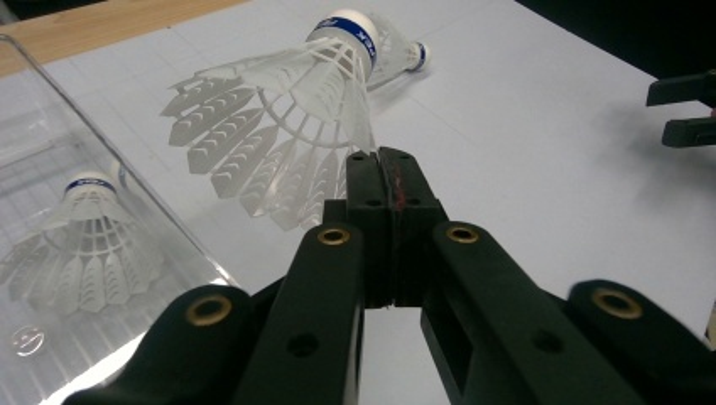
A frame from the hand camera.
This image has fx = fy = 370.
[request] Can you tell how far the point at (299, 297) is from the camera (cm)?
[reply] 6.1
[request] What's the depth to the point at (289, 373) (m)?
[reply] 0.048
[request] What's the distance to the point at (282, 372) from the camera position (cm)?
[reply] 4.8
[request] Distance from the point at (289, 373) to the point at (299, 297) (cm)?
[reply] 1.5
